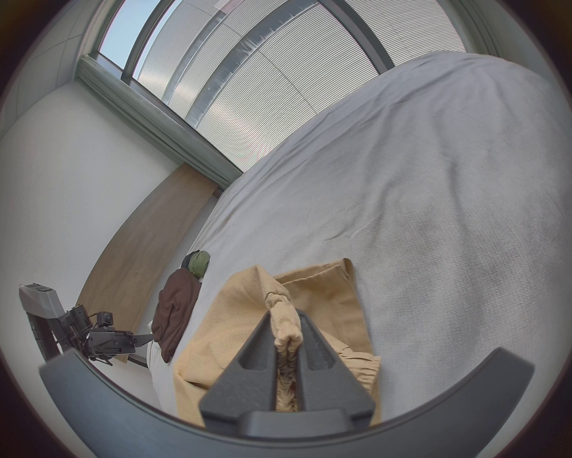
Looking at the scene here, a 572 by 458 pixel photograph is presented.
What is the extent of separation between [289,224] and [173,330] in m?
0.491

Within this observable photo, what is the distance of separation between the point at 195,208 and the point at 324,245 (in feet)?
3.985

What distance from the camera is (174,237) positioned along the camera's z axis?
925mm

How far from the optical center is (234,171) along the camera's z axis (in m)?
1.276

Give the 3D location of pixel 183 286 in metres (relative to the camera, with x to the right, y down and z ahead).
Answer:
(-0.357, 0.199, 0.463)

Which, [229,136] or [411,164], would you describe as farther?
[229,136]

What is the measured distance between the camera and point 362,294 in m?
0.130

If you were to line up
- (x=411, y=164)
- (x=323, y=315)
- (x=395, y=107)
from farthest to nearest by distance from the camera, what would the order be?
(x=395, y=107) → (x=411, y=164) → (x=323, y=315)

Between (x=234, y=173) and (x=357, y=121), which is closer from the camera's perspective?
(x=357, y=121)

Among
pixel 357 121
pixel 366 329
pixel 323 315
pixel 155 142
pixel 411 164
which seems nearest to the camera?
pixel 366 329

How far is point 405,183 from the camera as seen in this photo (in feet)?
0.513

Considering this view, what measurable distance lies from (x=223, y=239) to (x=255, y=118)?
38.73 inches

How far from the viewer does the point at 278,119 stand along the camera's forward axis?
0.991 meters

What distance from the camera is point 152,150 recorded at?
102.5cm

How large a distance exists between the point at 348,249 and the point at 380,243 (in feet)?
0.123

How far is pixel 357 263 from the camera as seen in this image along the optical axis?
0.152 meters

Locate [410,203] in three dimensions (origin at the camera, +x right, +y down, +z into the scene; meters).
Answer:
(0.136, -0.028, 0.138)

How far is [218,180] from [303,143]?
1.003 meters

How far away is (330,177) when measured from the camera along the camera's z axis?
282mm

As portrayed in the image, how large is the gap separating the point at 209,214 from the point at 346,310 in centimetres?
132.5

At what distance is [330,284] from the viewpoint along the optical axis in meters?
0.140

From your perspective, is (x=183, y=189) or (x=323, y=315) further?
(x=183, y=189)

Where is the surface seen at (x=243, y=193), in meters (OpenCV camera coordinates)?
(-0.203, -0.173, 0.721)
